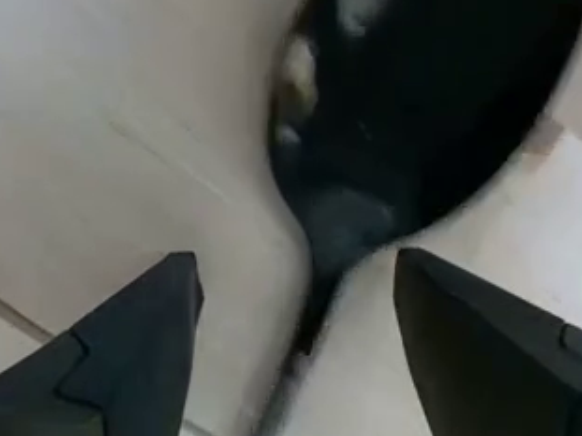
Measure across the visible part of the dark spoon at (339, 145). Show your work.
Physical span ≈ 3.6 cm
Edge pixels: (268, 100), (446, 214)
Apparent span = √((446 − 268)² + (214 − 100)²) = 211 px
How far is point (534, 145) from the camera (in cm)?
11.2
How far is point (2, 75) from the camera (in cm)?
10.1
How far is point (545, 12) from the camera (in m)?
0.09
